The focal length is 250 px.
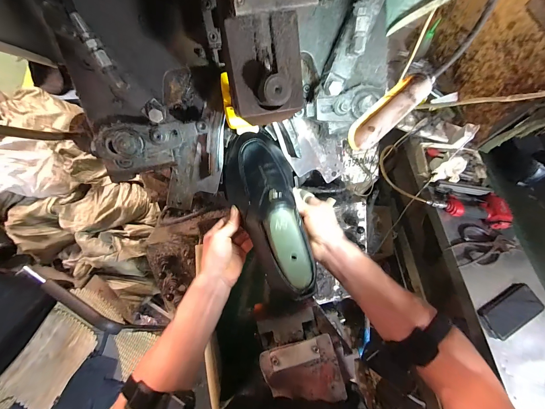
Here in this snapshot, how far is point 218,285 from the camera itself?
401mm

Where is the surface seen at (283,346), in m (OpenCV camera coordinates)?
(0.019, 0.253, 0.440)

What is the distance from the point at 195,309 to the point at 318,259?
21.2 centimetres

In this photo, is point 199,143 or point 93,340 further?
point 93,340

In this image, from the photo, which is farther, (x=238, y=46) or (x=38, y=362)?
(x=38, y=362)

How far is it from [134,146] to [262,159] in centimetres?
19.1

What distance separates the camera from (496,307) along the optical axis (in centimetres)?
72.5

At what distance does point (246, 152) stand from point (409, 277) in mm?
1343

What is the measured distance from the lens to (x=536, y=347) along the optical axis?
692 mm

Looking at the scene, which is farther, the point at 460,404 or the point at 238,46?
the point at 460,404

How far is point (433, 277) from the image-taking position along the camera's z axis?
1.337 m

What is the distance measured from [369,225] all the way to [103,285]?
1.749 metres

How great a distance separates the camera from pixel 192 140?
16.95 inches

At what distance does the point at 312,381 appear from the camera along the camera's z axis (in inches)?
17.66

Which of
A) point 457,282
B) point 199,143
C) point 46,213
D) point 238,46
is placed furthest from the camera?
point 46,213

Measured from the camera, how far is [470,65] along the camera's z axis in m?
0.893

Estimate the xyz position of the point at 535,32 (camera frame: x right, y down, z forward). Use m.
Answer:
(0.729, -0.475, 0.695)

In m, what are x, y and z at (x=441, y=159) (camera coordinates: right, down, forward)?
(0.593, -0.158, 0.873)

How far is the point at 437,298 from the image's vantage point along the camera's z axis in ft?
4.275

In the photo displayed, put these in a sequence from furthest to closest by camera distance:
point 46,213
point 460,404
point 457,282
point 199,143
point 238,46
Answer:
point 46,213
point 457,282
point 199,143
point 460,404
point 238,46

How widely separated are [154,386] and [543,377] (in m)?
0.960

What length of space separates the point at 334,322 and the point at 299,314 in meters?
0.272

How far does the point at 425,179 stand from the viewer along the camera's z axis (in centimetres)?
87.6
